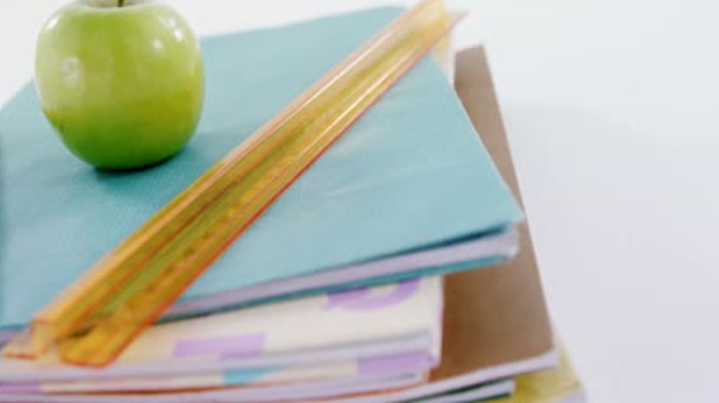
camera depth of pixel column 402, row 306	49.1 cm
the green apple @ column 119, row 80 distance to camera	60.9 cm
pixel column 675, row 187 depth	67.9 cm
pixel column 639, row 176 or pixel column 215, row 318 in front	pixel column 215, row 318
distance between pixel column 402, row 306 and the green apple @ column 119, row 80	18.6 cm
